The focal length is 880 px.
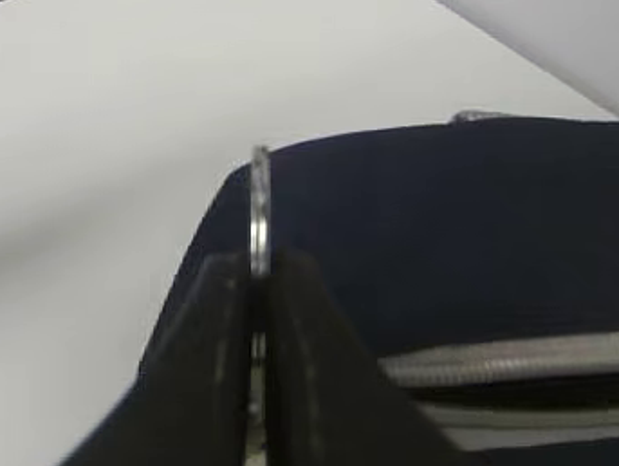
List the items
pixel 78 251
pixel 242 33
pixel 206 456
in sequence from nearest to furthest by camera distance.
pixel 206 456, pixel 78 251, pixel 242 33

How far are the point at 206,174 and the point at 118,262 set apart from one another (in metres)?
0.083

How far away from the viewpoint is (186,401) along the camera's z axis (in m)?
0.083

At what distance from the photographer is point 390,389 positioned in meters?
0.087

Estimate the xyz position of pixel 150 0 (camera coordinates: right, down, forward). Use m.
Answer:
(-0.127, -0.185, 0.687)

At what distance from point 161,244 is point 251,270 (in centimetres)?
41.2

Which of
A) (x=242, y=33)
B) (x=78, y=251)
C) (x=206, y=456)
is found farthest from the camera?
(x=242, y=33)

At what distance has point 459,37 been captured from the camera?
624 millimetres

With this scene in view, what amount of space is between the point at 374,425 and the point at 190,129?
516 mm

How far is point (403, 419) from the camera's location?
82mm

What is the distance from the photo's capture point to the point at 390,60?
0.614 m

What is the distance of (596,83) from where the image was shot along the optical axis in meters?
0.568

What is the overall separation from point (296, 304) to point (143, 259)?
418mm

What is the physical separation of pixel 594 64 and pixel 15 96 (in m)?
0.394

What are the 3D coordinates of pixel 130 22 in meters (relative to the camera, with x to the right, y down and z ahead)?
(-0.139, -0.163, 0.670)

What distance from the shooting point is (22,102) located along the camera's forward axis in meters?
0.614

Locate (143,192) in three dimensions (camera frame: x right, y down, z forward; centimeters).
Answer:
(-10.3, -2.5, 54.5)

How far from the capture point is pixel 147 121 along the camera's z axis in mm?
589

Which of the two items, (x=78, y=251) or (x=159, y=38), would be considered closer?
(x=78, y=251)

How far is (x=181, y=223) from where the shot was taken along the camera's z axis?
52.6 centimetres

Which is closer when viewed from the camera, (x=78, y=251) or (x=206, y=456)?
(x=206, y=456)

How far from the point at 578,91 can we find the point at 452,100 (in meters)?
0.083
